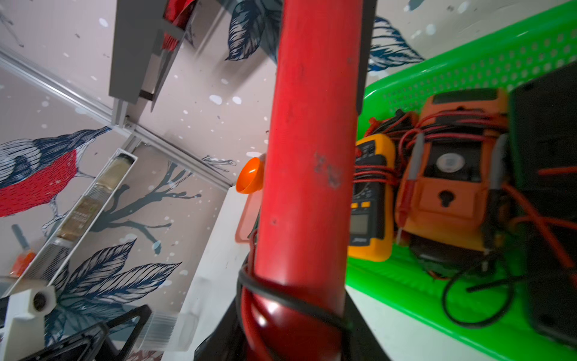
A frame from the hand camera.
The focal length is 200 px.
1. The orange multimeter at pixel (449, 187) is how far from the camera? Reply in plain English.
The orange multimeter at pixel (449, 187) sits 18.5 centimetres from the camera.
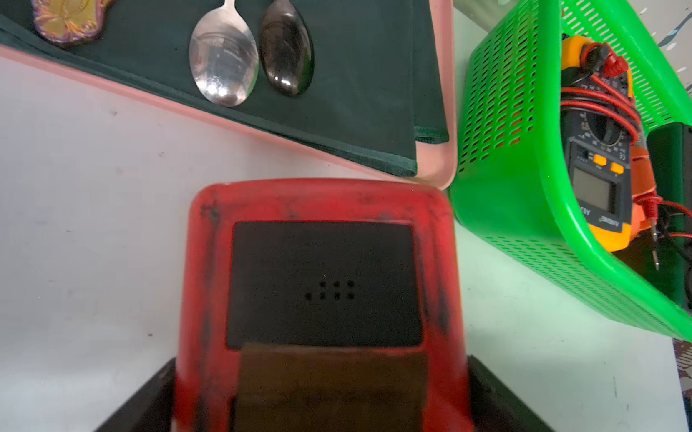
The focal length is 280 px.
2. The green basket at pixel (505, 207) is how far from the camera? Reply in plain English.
The green basket at pixel (505, 207) sits 20.7 centimetres from the camera.
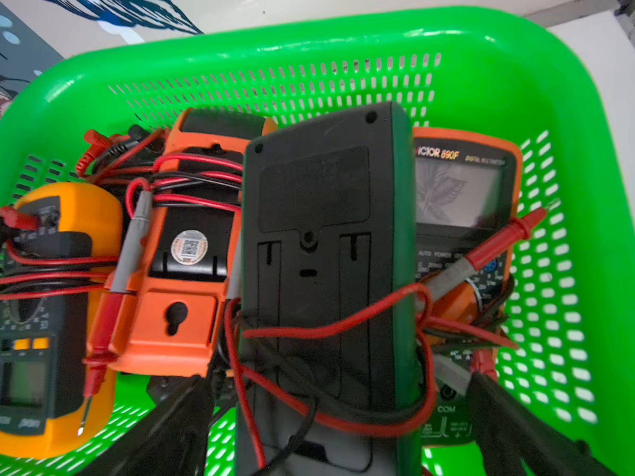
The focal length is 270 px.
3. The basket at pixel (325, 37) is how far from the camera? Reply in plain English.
The basket at pixel (325, 37) sits 16.2 centimetres from the camera.
